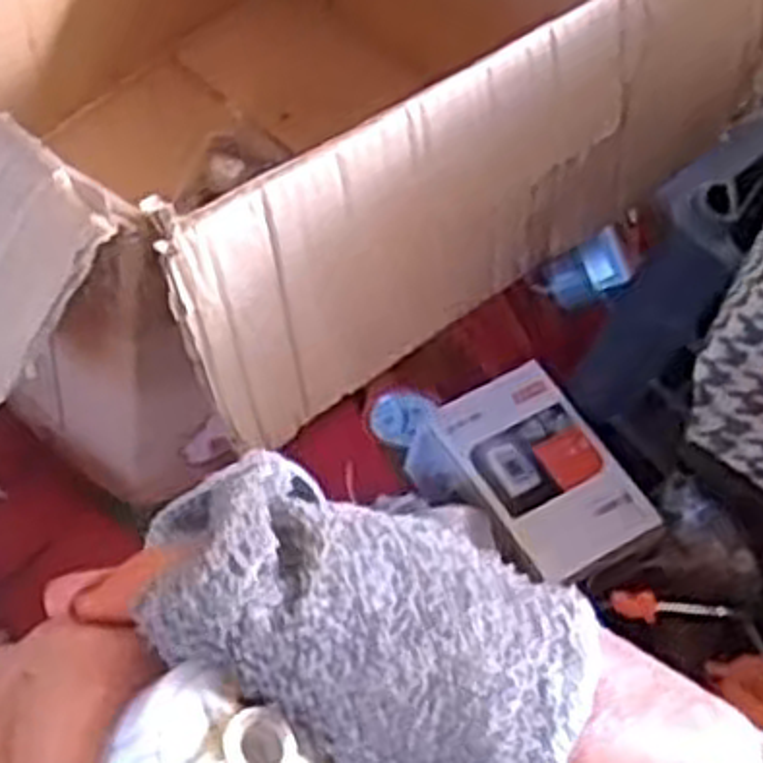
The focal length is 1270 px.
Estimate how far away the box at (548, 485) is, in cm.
82.5
